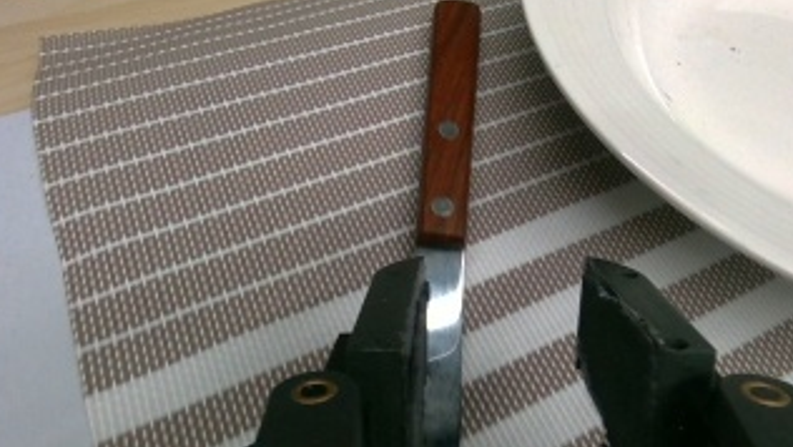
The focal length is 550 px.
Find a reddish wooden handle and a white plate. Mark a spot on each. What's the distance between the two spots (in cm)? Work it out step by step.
Reddish wooden handle: at (455, 46), depth: about 17.5 cm
White plate: at (779, 86), depth: about 18.1 cm
Difference in the image plane: about 10.9 cm
Depth difference = 18.1 - 17.5 = 0.6 cm
Distance = sqrt(difference in the image plane^2 + depth difference^2) = sqrt(10.9^2 + 0.6^2) = 10.9 cm
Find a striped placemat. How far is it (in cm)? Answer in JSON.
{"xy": [229, 124], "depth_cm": 16.2}
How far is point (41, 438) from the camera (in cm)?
11.6
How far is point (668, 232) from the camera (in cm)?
15.6
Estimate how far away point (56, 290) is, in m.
0.133
